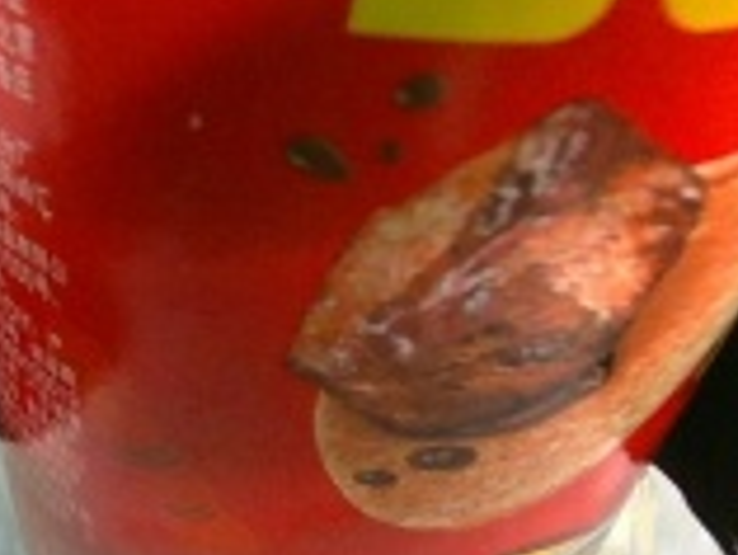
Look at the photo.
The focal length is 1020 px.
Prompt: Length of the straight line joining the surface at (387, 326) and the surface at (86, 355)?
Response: 0.019 meters

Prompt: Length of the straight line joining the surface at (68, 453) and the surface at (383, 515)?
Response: 0.022 meters

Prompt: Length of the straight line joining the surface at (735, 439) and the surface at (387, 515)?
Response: 0.039 meters

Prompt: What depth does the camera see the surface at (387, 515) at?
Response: 0.069 meters

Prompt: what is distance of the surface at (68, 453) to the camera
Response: 0.070 meters

